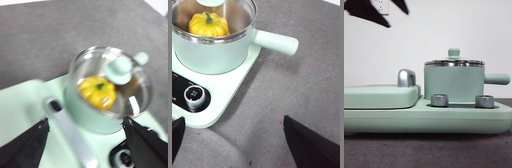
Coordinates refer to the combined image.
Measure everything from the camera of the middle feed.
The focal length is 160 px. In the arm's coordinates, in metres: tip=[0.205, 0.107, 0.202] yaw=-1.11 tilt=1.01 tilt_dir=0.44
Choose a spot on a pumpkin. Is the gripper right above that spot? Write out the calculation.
Pumpkin: pixel (208, 23)
Going straight down, the gripper lands at: (229, 165)
Gap right in the image ≈ -0.047 m
Gap up in the image ≈ 0.222 m
Image right, in the arm's axes = (cos(yaw), sin(yaw)) = (cos(-1.11), sin(-1.11)) = (0.445, -0.896)
Image up, in the arm's axes = (-sin(yaw), cos(yaw)) = (0.896, 0.445)
Move = gap right × image right + gap up × image up = -0.047 × (0.445, -0.896) + 0.222 × (0.896, 0.445) = (0.178, 0.141) m
New position = tip + move = (0.205, 0.107) + (0.178, 0.141) = (0.383, 0.248) m
Distance to move = √(0.178² + 0.141²) = 0.227 m
Lined up (within 0.02 m)? 0.227 ≥ 0.02, so no
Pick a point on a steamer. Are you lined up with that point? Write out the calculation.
Steamer: pixel (210, 49)
Going straight down, the gripper lands at: (229, 165)
Gap right in the image ≈ -0.035 m
Gap up in the image ≈ 0.139 m
Image right, in the arm's axes = (cos(yaw), sin(yaw)) = (cos(-1.11), sin(-1.11)) = (0.445, -0.896)
Image up, in the arm's axes = (-sin(yaw), cos(yaw)) = (0.896, 0.445)
Move = gap right × image right + gap up × image up = -0.035 × (0.445, -0.896) + 0.139 × (0.896, 0.445) = (0.109, 0.093) m
New position = tip + move = (0.205, 0.107) + (0.109, 0.093) = (0.314, 0.200) m
Distance to move = √(0.109² + 0.093²) = 0.143 m
Lined up (within 0.02 m)? 0.143 ≥ 0.02, so no
